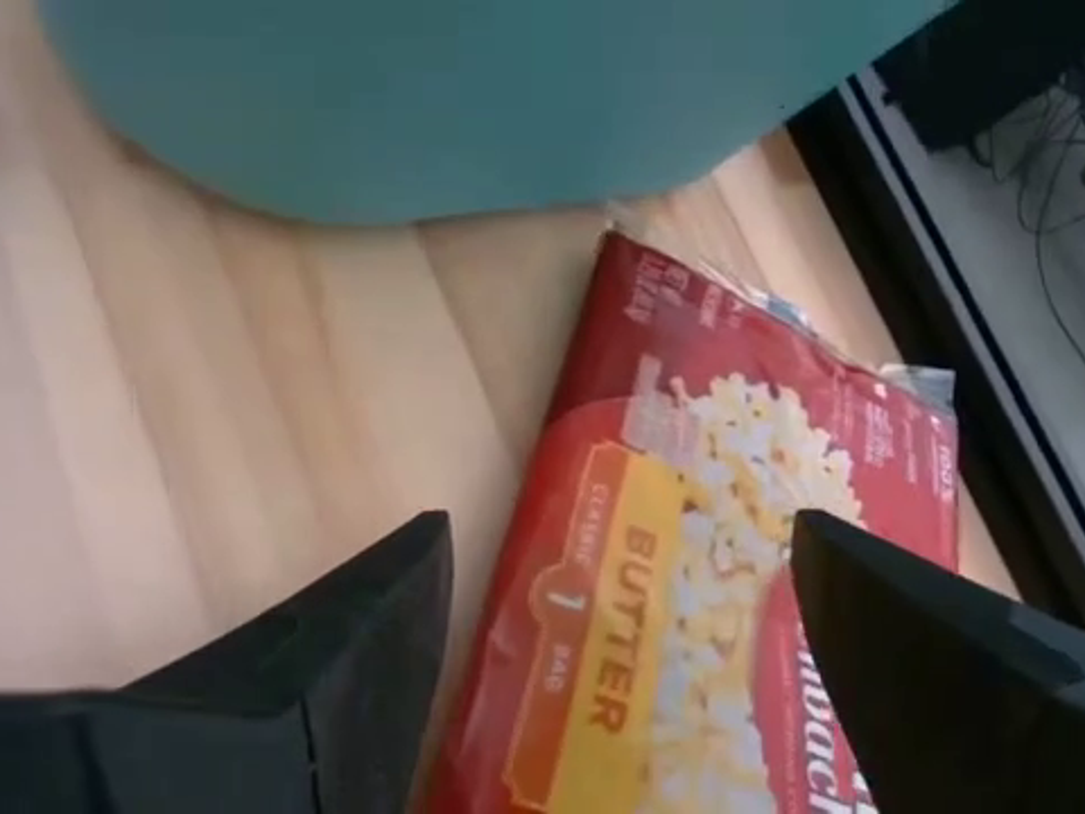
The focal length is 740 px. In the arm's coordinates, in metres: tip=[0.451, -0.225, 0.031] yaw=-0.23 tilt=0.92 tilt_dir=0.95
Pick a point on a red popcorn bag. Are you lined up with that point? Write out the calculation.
Red popcorn bag: at (645, 704)
Where the gripper would land if lowered vertically: (568, 569)
Offset right in the picture ≈ 0.015 m
Offset up in the picture ≈ -0.020 m
Picture right, in the arm's axes = (cos(yaw), sin(yaw)) = (cos(-0.23), sin(-0.23)) = (0.974, -0.228)
Picture up, in the arm's axes = (-sin(yaw), cos(yaw)) = (0.228, 0.974)
Move = offset right · picture right + offset up · picture up = 0.015 · (0.974, -0.228) + (-0.020) · (0.228, 0.974) = (0.010, -0.023) m
Target = tip + move = (0.451, -0.225) + (0.010, -0.023) = (0.461, -0.248) m
Distance to move = √(0.010² + (-0.023)²) = 0.025 m
Lined up (within 0.02 m)? 0.025 ≥ 0.02, so no
